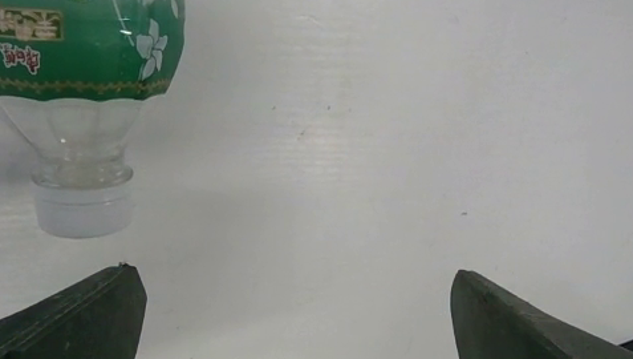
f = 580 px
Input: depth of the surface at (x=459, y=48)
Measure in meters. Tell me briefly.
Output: Roughly 0.299m.
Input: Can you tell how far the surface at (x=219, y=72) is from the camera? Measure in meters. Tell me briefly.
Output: The camera is 0.235m from the surface at (x=219, y=72).
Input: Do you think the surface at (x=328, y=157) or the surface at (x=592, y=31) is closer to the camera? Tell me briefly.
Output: The surface at (x=328, y=157) is the nearer one.
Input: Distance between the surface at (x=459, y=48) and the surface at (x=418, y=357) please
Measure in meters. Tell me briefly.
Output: Best guess: 0.186m.
